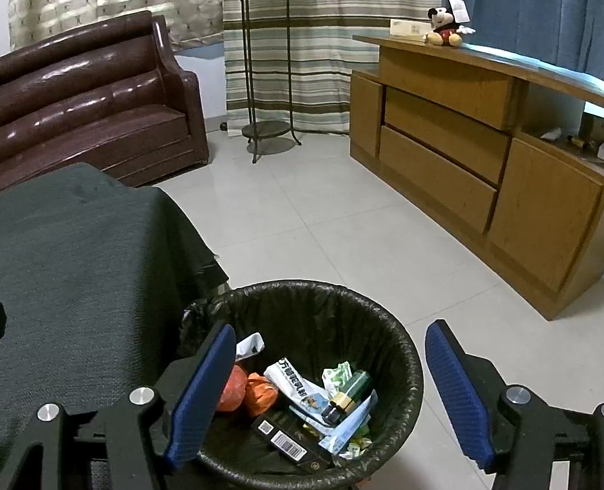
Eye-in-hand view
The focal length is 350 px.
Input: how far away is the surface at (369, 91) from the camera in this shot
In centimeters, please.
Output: 142.0 cm, roughly.
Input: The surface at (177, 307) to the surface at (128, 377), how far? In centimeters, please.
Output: The distance is about 15.7 cm.
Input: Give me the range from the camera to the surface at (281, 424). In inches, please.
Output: Estimated at 13.1 in.
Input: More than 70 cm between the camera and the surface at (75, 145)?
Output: yes
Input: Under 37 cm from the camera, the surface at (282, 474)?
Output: yes
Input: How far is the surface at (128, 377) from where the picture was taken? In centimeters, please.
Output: It's roughly 18.7 cm from the lens.
